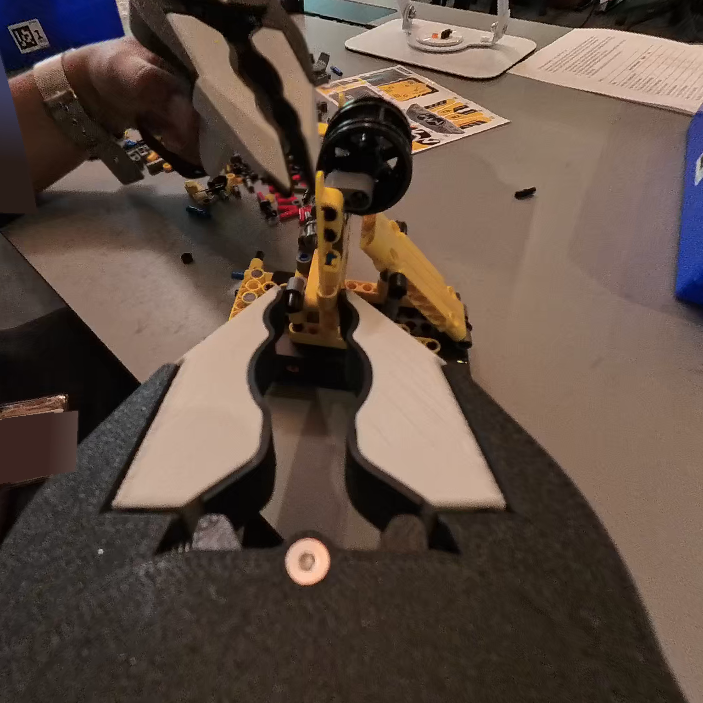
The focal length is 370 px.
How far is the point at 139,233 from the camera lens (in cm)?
26.4

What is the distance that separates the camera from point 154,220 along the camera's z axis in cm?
27.3

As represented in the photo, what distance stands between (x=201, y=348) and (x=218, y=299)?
0.145 metres

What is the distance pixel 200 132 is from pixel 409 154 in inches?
5.80

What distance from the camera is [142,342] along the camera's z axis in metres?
0.210

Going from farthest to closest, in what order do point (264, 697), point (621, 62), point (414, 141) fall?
point (621, 62), point (414, 141), point (264, 697)

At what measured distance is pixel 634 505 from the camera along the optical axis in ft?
0.581

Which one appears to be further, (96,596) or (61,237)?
(61,237)

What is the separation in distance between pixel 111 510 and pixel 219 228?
0.251 m

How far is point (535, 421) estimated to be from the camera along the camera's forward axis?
196 mm

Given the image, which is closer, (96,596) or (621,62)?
(96,596)

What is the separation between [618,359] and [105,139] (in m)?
0.372

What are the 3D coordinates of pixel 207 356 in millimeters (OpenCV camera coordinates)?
(-39, 1, 95)

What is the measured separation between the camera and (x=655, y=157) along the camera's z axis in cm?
34.3

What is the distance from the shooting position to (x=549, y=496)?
2.77 inches

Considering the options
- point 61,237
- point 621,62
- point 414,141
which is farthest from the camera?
point 621,62

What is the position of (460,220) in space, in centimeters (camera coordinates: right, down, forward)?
(8.1, -10.2, 28.5)

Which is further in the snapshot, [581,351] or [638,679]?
[581,351]

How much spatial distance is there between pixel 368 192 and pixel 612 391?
0.578 ft

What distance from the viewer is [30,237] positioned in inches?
10.07

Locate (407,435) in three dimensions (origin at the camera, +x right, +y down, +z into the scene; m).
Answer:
(0.011, 0.017, 0.079)

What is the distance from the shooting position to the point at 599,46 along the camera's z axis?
496 millimetres

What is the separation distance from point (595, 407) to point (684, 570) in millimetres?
69
